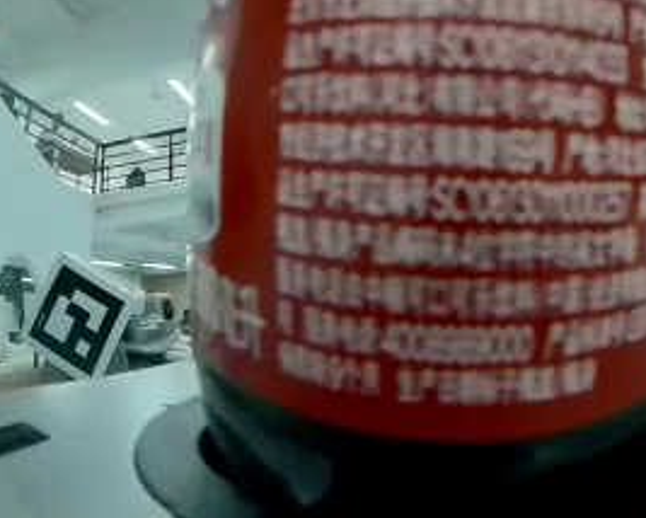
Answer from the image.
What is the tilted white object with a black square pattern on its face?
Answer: It is a block or box with a black-and-white fiducial marker on it.
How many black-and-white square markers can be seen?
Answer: There is one black-and-white square marker.
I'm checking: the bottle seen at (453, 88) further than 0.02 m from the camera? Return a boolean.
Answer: true
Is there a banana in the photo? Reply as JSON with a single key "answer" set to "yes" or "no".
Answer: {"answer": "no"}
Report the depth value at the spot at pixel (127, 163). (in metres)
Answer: 6.49 m
